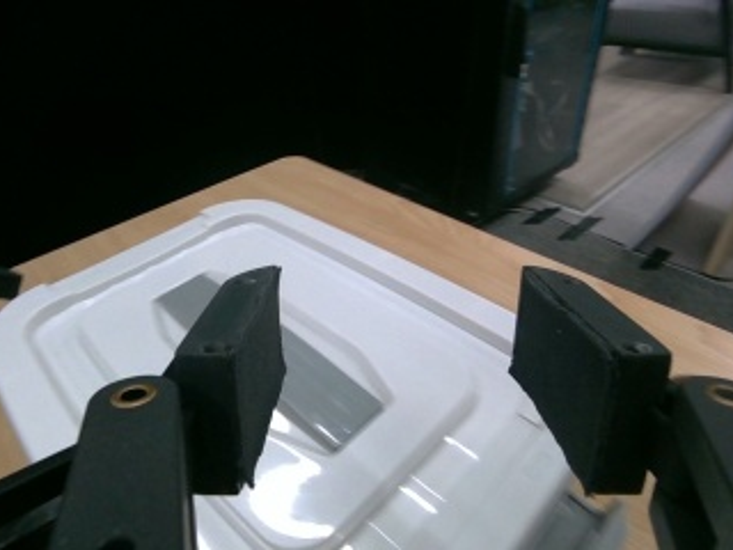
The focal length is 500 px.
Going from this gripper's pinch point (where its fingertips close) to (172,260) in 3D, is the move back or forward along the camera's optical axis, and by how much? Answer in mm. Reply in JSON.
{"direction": "forward", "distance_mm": 164}

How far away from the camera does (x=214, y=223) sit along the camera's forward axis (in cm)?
29.3

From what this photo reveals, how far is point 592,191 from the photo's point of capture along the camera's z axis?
72.38 inches

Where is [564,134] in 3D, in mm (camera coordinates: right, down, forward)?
(704, -502, 1778)

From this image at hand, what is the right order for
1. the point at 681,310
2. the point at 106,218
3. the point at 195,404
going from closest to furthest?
the point at 195,404, the point at 106,218, the point at 681,310

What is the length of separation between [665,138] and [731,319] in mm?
1218

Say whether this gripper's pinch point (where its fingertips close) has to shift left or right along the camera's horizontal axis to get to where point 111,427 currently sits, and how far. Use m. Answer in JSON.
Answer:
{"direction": "left", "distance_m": 0.038}

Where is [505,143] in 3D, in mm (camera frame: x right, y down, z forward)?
(419, -400, 1515)

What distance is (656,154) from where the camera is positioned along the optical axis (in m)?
2.066

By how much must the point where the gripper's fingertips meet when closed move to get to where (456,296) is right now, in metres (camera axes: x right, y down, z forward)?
(0.034, 0.003, 0.115)

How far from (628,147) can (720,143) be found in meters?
0.908

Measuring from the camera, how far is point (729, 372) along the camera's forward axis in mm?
349

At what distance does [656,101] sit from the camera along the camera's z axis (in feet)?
8.312

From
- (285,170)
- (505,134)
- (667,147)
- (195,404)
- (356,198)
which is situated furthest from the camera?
(667,147)

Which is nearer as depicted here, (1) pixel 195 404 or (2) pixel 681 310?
(1) pixel 195 404

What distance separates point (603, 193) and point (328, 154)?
40.46 inches

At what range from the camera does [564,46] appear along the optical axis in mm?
1560

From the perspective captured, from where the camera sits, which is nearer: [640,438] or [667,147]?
[640,438]

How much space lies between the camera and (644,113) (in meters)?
2.428

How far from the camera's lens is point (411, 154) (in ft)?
5.106

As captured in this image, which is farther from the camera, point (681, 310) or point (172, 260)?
point (681, 310)

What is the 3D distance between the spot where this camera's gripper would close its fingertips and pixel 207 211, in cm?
22.3

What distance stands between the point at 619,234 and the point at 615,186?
0.345m

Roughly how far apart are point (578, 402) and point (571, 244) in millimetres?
1624

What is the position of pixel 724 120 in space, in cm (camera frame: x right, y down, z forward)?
(166.3, -71.8, 232.1)

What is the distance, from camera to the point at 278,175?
0.643m

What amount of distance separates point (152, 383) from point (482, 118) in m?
1.458
